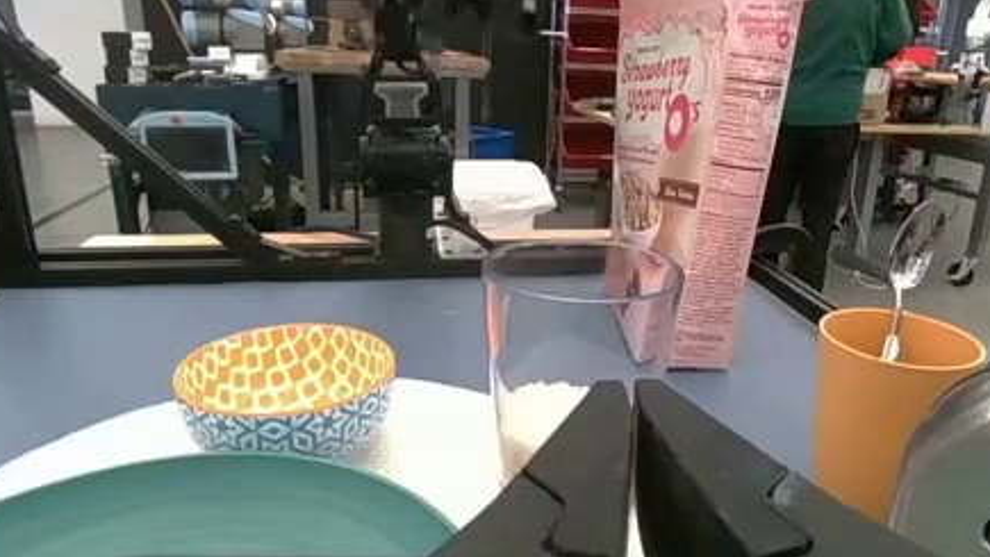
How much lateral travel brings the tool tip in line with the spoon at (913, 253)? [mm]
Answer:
right 181
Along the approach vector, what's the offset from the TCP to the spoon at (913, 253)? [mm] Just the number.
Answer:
281
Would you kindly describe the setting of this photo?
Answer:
It is a workshop or lab-like room, with a blue-grey table in the foreground and workbenches behind it.
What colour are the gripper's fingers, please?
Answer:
Black
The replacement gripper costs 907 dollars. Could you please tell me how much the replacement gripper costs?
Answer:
907 dollars
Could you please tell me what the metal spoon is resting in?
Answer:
The metal spoon is resting in an orange cup.
